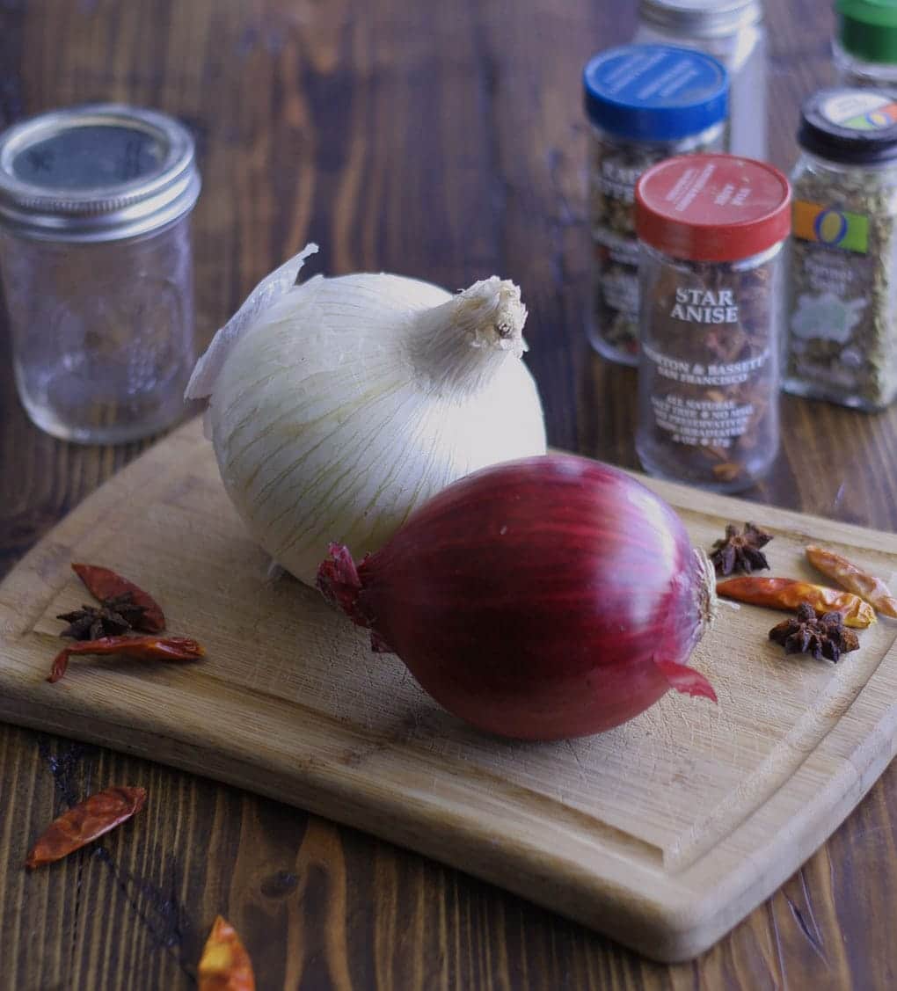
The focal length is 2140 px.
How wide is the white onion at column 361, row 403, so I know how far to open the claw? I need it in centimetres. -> 9.0 centimetres
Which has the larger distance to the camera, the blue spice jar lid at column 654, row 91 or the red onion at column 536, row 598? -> The blue spice jar lid
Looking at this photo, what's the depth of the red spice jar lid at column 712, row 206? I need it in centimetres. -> 66.0 centimetres
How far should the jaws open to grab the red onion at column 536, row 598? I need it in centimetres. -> 7.2 centimetres
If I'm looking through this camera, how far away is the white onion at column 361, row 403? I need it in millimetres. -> 588 millimetres
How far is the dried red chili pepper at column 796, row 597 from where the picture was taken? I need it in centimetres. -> 61.9 centimetres
